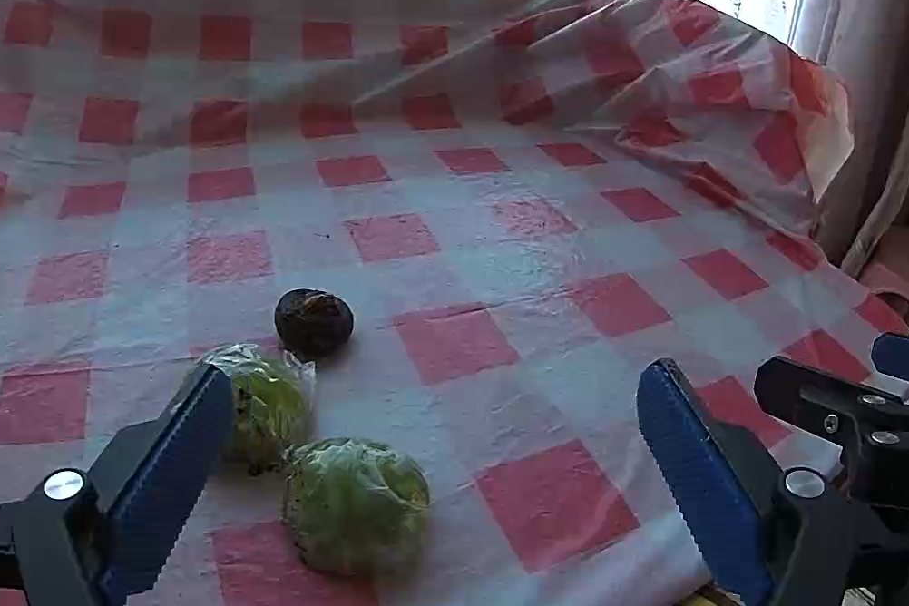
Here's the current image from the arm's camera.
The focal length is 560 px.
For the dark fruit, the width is 4.0 cm.
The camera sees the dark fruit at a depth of 27.9 cm.
